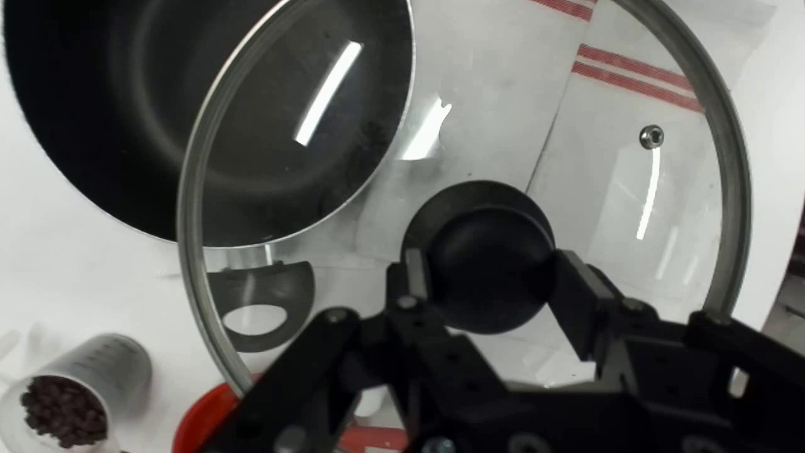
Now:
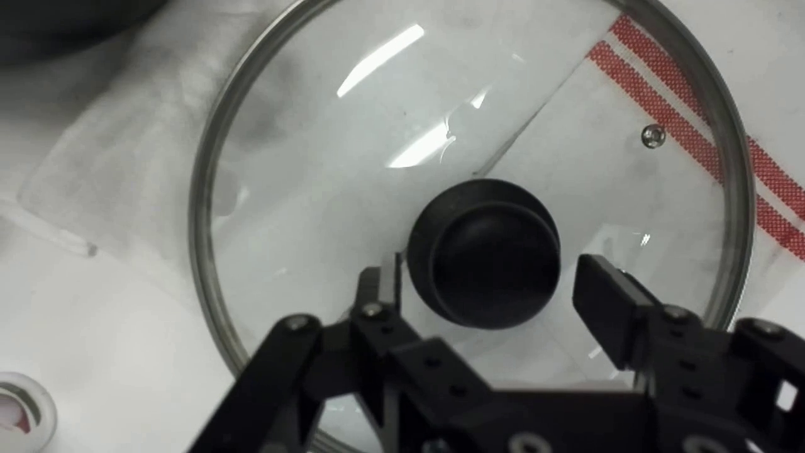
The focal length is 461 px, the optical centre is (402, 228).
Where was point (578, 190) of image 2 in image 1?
[595, 136]
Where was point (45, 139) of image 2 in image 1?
[337, 223]
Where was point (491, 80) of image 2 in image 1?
[532, 103]
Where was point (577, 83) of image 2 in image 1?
[574, 86]
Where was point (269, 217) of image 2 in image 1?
hidden
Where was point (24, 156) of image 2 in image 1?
[330, 235]
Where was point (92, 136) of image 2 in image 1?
[358, 212]
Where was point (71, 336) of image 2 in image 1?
hidden
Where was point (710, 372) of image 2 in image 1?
on the gripper
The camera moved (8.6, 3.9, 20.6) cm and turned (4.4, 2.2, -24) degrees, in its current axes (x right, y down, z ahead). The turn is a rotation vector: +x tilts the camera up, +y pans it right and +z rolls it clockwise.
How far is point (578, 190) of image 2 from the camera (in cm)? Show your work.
Same point in image 1: (595, 136)
Lens distortion: small
Without the rotation = (595, 136) rotated by (-4.4, -2.2, 24) degrees = (587, 253)
Parallax in y = 253 − 190 = 63 px
Pixels from centre = 253 − 228 = 25 px
Depth = (focal length × move down − pixels from centre × move ahead) ÷ parallax = (461 × 3.9 − 25 × 20.6) ÷ 63 = (1797.9 − 515) ÷ 63 = 1282.9 ÷ 63 = 20.4 cm
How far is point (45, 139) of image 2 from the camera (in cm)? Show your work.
Same point in image 1: (337, 223)
Lens distortion: small
Without the rotation = (337, 223) rotated by (-4.4, -2.2, 24) degrees = (320, 228)
Parallax in x = 320 − 45 = 275 px
Pixels from centre = 320 − 402 = -82 px
Depth = (focal length × move right − pixels from centre × move ahead) ÷ parallax = (461 × 8.6 − (-82) × 20.6) ÷ 275 = (3964.6 − (-1689.2)) ÷ 275 = 5653.8 ÷ 275 = 20.6 cm
